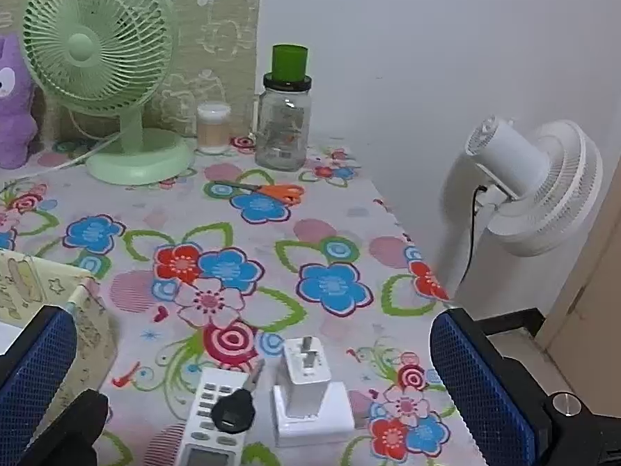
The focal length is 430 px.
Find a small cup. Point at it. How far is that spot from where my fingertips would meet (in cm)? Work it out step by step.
Where the fingertips would meet: pixel (255, 306), depth ≈ 12.9 cm
Small cup: pixel (213, 128), depth ≈ 68.1 cm
Ahead = object depth − fingertip depth = 68.1 − 12.9 = 55.2 cm
Right of the fingertips ≈ -6.2 cm
Down from the fingertips ≈ -13.3 cm
Straight-line distance = √(ahead² + right² + down²) = √(55.2² + (-6.2)² + (-13.3)²) = 57.1 cm
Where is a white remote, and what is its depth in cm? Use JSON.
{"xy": [209, 444], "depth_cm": 25.7}
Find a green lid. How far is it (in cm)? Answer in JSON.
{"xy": [289, 63], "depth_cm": 58.6}
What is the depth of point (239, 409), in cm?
27.4
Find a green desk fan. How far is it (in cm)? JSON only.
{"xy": [102, 59], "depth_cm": 46.8}
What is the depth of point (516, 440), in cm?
6.0
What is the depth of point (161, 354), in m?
0.34
